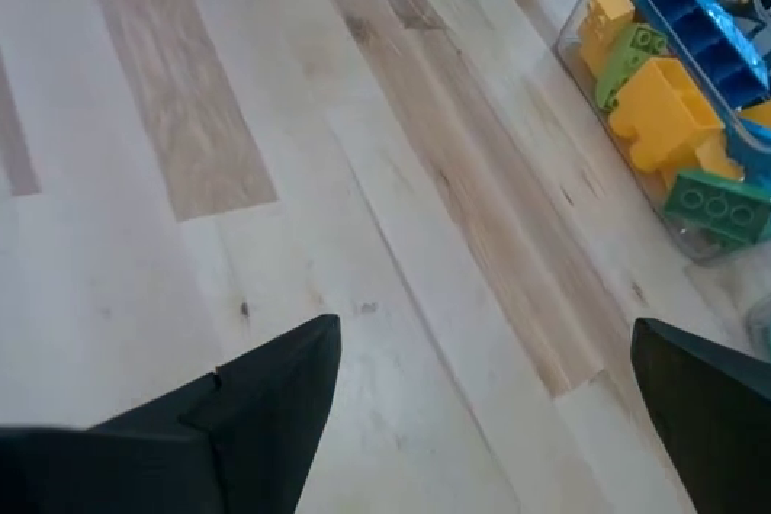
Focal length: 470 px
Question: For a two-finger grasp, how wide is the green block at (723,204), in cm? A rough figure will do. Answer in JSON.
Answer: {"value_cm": 4}

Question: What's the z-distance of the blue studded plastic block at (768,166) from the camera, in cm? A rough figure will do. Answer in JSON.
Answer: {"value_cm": 33}

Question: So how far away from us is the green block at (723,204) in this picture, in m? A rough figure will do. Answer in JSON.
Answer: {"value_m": 0.31}

